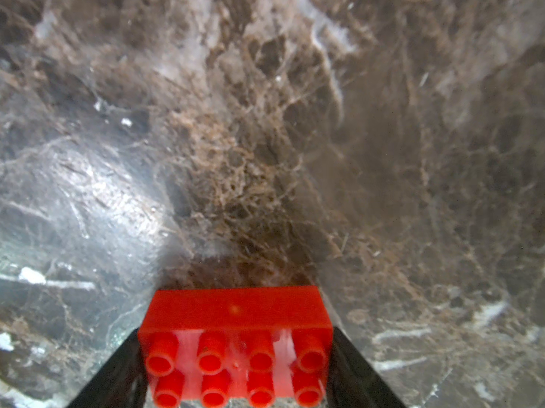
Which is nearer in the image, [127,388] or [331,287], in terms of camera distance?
[127,388]

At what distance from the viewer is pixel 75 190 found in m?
0.076

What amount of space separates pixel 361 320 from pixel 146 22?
0.409ft

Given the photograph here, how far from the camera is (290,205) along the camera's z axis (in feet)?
0.291

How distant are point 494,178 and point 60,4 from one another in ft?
0.461

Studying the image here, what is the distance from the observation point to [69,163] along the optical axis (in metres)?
0.073

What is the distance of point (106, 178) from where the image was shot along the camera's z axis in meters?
0.076

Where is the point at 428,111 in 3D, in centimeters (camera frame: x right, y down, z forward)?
(4.6, -2.6, 8.3)

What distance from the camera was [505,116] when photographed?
88 mm

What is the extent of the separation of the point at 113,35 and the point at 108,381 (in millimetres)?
87

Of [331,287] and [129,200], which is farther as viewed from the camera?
[331,287]

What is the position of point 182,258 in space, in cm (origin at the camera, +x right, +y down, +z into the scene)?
(-3.4, 1.9, 9.1)

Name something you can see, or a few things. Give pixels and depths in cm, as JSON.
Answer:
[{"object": "red oblong brick", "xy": [237, 325], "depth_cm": 7.9}]

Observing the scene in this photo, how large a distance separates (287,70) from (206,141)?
31 millimetres

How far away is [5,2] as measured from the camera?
0.056 m

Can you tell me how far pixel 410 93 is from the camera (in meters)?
0.081

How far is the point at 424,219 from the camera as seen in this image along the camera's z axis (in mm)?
97

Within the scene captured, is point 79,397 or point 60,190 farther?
point 60,190
